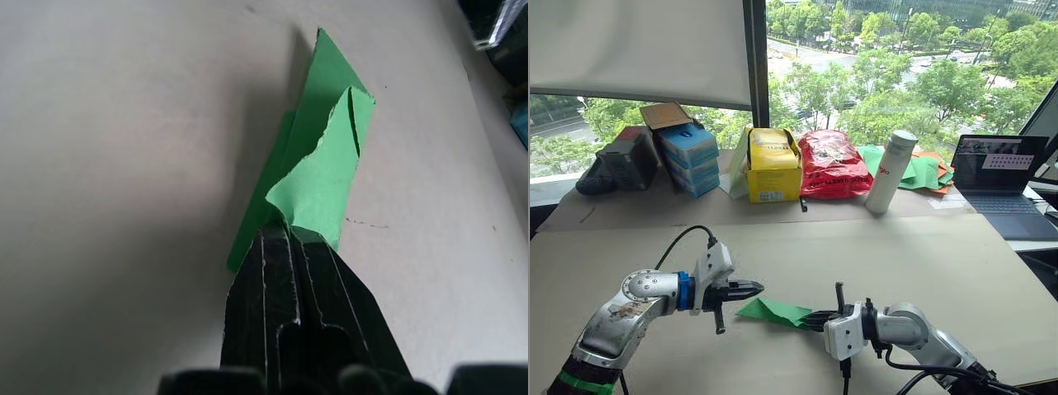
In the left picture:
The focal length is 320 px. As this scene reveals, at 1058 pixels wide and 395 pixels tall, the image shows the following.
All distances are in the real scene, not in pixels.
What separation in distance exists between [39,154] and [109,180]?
0.61 inches

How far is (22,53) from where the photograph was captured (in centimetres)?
7.8

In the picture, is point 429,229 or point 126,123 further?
point 429,229

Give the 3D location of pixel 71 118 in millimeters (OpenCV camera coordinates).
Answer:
(-48, -19, 79)

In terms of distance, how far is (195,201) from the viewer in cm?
9.3

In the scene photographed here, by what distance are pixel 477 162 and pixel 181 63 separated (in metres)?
0.260

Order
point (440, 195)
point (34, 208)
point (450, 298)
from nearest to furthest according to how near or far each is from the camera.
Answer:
point (34, 208) < point (450, 298) < point (440, 195)

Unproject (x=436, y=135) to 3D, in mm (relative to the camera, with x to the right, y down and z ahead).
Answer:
(124, -43, 230)

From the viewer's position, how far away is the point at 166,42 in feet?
0.356

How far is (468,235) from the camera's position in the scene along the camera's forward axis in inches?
7.88

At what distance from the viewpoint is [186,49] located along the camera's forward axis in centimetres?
11.3

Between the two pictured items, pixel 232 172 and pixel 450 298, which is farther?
pixel 450 298

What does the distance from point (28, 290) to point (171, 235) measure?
3.2 centimetres

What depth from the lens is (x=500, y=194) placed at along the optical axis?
270mm

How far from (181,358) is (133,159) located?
51 mm

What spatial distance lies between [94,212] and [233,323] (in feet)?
0.136

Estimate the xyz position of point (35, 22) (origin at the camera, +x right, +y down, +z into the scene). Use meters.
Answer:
(-0.059, -0.045, 0.083)

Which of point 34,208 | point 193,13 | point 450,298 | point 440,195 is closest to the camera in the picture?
point 34,208

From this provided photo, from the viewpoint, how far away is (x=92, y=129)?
82 millimetres

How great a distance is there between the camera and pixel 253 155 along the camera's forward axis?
0.371ft

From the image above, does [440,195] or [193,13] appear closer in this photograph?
[193,13]

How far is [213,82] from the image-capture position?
115 millimetres

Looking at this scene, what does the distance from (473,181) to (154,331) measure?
0.825 feet
